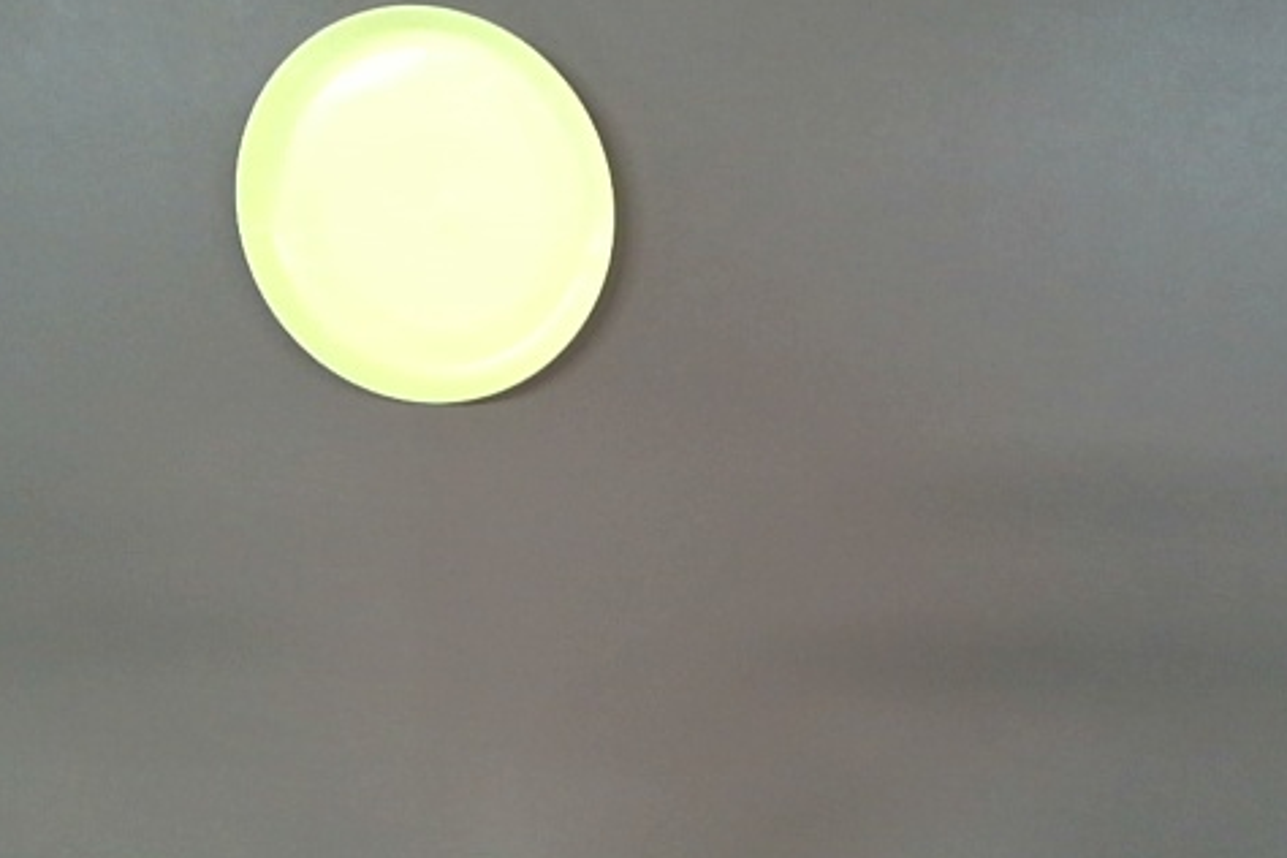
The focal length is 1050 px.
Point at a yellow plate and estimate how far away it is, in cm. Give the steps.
Position in the image: (422, 188)
Edges: (424, 6), (424, 400)
Size in the image = 400 - 6 = 394 px
Physical size: about 18.6 cm
Depth = focal length * physical size / size in the image = 1050 * 18.6 / 394 = 49.6 cm
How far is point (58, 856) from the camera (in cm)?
66.2
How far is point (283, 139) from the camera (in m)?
0.510
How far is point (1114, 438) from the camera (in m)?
0.573
